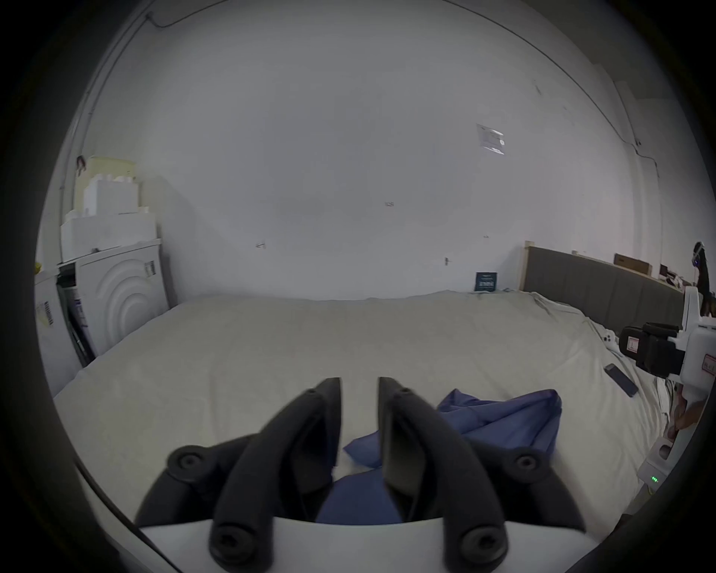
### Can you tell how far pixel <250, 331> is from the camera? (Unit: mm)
628

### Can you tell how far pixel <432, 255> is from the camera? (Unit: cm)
107.7

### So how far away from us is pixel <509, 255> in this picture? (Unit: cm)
113.7

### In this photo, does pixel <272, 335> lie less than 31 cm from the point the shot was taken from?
No.

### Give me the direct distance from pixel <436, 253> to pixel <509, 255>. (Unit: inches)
22.0

